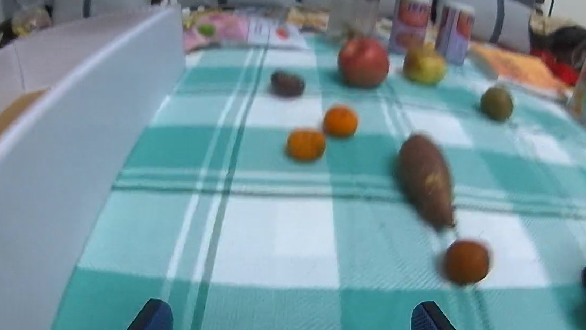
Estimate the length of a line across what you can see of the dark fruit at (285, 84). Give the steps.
Physical size: about 4.0 cm
Opposite edges: (270, 79), (304, 90)
Size in pixels = sqrt((304 - 270)^2 + (90 - 79)^2) = 36 px
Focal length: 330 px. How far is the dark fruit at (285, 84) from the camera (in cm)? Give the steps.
Depth = focal length * physical size / size in pixels = 330 * 4.0 / 36 = 36.7 cm
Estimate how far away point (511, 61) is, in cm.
52.9
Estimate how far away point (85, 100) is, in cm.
19.0
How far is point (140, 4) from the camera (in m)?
1.100
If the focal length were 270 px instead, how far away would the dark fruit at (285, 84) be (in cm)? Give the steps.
Depth = focal length * physical size / size in pixels = 270 * 4.0 / 36 = 30.0 cm
